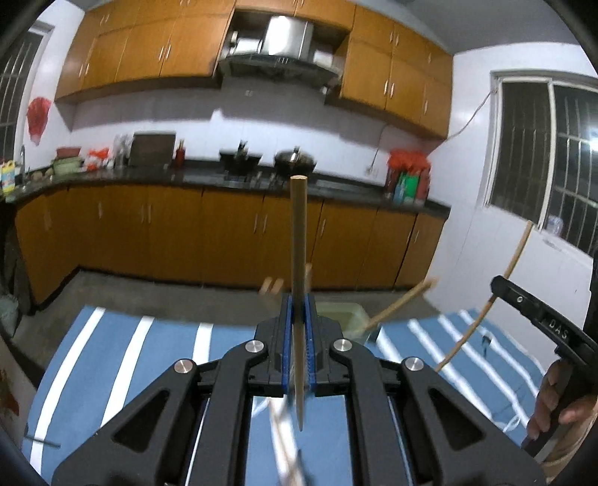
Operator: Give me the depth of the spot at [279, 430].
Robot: From the viewpoint of this photo, the spot at [279, 430] is 26 centimeters away.
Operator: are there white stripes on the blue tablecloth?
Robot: yes, the blue cloth has white stripes running across it.
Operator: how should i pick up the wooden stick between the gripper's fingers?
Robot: grip it gently around the middle and keep it upright
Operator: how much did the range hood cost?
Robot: i can't tell the price of the range hood from a photo.
